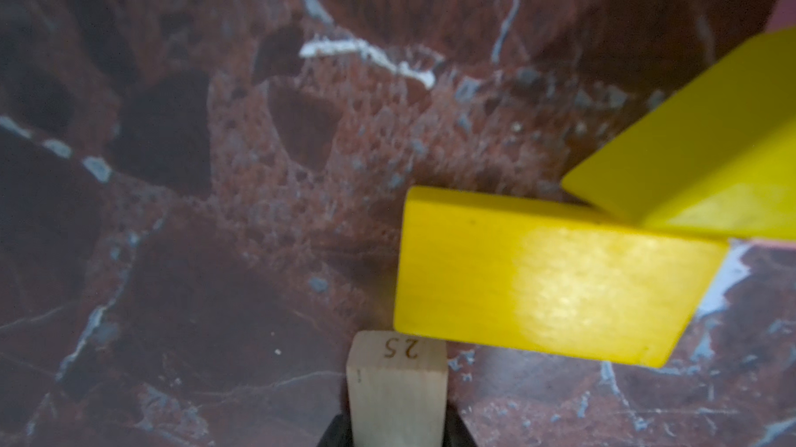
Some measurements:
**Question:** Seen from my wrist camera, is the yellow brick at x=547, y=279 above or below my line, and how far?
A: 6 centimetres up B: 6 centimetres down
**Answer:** A

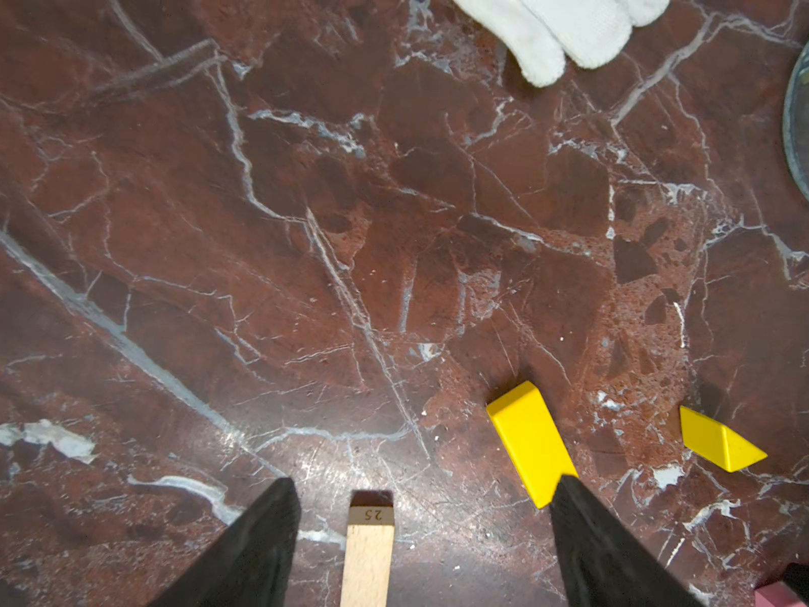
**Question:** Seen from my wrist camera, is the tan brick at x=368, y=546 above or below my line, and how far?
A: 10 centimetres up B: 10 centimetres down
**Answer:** B

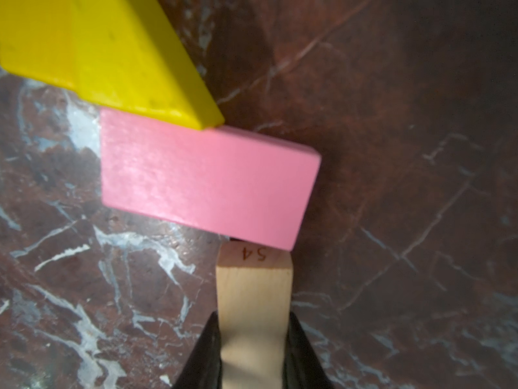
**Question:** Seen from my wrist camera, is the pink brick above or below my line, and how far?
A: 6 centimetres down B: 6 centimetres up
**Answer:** B

